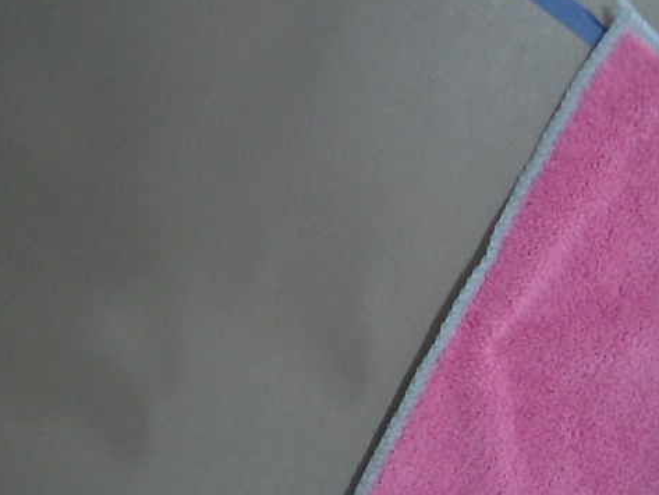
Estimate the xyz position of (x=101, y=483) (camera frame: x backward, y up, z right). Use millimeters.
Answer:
(-193, -71, -69)

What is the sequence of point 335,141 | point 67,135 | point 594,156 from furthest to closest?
point 594,156 → point 335,141 → point 67,135

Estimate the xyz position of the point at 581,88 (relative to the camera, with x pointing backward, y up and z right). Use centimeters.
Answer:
(-23.3, 5.7, 9.0)

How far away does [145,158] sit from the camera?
0.631ft

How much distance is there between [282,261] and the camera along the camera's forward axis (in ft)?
0.674

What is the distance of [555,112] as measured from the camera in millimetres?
230

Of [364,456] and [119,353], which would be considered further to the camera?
[364,456]

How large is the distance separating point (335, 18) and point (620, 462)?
0.192 metres

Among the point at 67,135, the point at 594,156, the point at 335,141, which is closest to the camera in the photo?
the point at 67,135

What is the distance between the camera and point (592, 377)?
0.239 metres

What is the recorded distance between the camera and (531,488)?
234mm

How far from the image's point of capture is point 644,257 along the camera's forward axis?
0.245 m

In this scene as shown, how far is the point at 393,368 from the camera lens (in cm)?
21.8

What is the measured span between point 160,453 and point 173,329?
3.9 cm

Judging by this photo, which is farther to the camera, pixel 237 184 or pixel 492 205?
pixel 492 205

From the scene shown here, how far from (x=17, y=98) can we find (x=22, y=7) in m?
0.025

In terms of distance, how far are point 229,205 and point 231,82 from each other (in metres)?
0.037

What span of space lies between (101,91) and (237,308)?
0.248 ft

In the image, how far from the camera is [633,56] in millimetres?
238

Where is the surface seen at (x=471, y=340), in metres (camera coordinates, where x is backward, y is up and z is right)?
(-0.225, -0.033, 0.050)

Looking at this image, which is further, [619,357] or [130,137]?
[619,357]

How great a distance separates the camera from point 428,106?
0.711 feet

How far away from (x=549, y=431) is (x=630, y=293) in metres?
0.060
